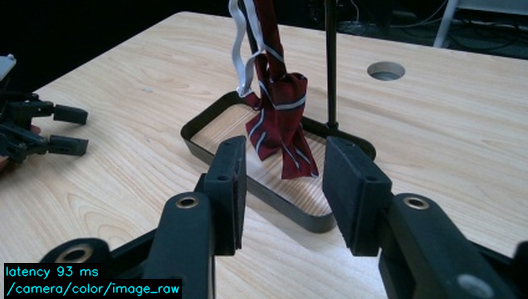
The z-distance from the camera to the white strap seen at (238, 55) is 0.243 m.
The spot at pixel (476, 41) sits 1.511 m from the camera.
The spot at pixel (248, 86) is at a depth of 0.268 m.
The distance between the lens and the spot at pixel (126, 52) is 0.566 m.
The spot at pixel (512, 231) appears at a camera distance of 0.211 m.
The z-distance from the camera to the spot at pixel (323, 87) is 0.375 m.
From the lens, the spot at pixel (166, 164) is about 0.322 m away.
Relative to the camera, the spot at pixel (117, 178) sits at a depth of 0.319 m.
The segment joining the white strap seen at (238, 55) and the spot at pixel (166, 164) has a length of 0.160 m.
